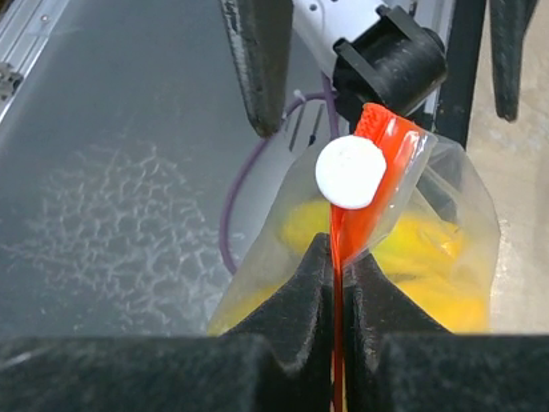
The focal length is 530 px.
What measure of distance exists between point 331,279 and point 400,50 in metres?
0.324

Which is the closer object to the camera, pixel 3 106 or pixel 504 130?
pixel 504 130

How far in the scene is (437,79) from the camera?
402 millimetres

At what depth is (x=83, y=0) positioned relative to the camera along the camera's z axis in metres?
0.723

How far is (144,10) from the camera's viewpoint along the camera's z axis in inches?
27.05

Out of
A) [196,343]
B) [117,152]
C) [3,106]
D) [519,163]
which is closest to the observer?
[196,343]

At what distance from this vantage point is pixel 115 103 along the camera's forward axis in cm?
62.9

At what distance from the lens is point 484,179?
1.573ft

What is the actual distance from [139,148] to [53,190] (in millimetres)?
101

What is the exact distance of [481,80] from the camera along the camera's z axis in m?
0.526

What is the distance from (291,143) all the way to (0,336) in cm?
33.4

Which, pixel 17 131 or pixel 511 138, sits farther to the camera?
pixel 17 131

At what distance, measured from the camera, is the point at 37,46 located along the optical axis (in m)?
0.705

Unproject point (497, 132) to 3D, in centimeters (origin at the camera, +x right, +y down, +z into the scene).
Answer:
(22.2, -7.3, 49.6)

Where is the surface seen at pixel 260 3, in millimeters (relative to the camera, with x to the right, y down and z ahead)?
(-4, -56, 143)

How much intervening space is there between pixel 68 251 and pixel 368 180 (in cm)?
50.4

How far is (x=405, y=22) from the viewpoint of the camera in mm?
393

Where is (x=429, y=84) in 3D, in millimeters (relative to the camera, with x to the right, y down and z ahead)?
(123, -96, 400)

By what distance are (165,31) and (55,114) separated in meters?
0.163

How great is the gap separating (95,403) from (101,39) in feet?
2.343

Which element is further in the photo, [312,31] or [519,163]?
[519,163]

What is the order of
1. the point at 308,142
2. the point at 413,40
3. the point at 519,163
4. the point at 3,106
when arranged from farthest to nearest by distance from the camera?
1. the point at 3,106
2. the point at 308,142
3. the point at 519,163
4. the point at 413,40

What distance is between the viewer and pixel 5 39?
727mm
